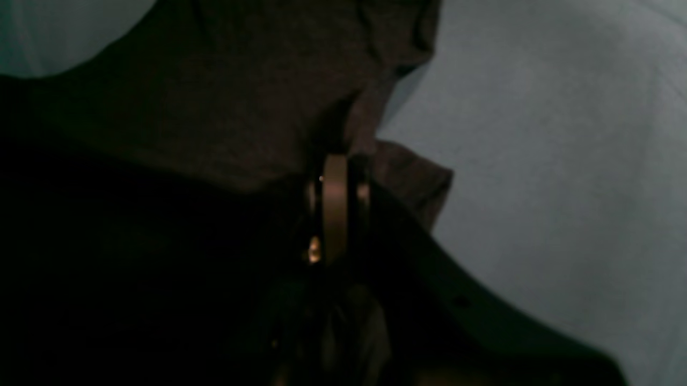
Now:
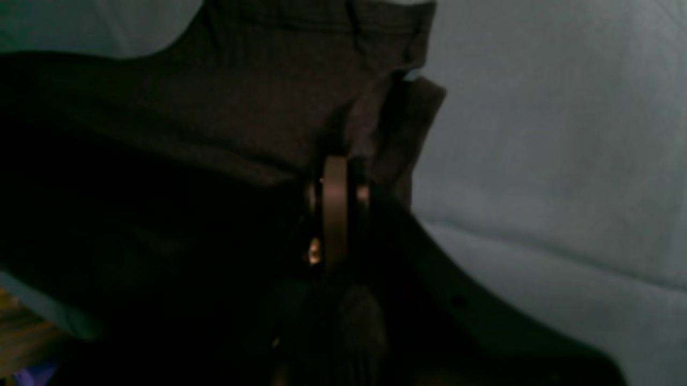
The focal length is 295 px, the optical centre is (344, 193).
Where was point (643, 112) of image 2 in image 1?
[647, 239]
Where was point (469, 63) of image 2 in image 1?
[459, 175]
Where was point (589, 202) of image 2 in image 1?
[588, 338]
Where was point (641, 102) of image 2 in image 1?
[644, 227]
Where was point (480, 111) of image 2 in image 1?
[470, 230]
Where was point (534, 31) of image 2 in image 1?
[530, 143]
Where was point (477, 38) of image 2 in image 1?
[468, 148]
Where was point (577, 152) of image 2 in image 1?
[576, 281]
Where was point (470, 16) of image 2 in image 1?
[460, 123]
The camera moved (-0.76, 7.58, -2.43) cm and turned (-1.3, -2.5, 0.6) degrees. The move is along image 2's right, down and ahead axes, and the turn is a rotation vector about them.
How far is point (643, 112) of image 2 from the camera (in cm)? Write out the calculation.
Match in image 1: (647, 239)
Lens distortion: small
Without the rotation = (647, 239) rotated by (1.3, 2.5, -0.6) degrees = (674, 231)
Parallax in y = 231 - 112 = 119 px
Pixels from centre = 231 - 193 = 38 px
Depth = (focal length * move down - pixels from centre * move ahead) / parallax = (295 * 7.58 - 38 * (-2.43)) / 119 = (2236.1 - (-92.34)) / 119 = 2328.44 / 119 = 19.6 cm
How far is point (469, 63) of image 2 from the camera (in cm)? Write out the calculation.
Match in image 1: (459, 175)
Lens distortion: small
Without the rotation = (459, 175) rotated by (1.3, 2.5, -0.6) degrees = (474, 167)
Parallax in y = 167 - 63 = 104 px
Pixels from centre = 167 - 193 = -26 px
Depth = (focal length * move down - pixels from centre * move ahead) / parallax = (295 * 7.58 - (-26) * (-2.43)) / 104 = (2236.1 - 63.18) / 104 = 2172.92 / 104 = 20.9 cm
